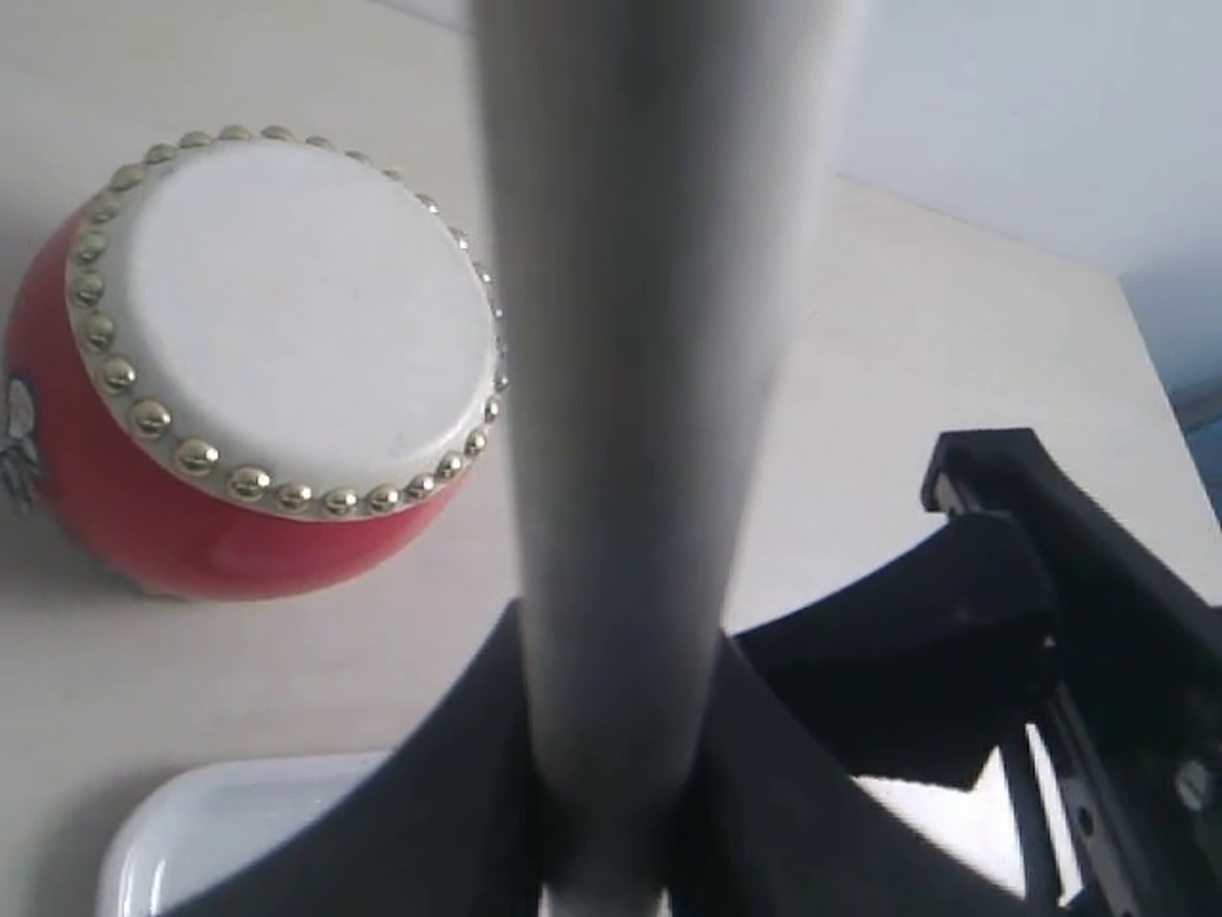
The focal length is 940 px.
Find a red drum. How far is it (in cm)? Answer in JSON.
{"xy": [252, 348], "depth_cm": 24.7}
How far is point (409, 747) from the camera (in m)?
0.081
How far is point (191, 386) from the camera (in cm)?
23.4
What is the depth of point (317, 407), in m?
0.251
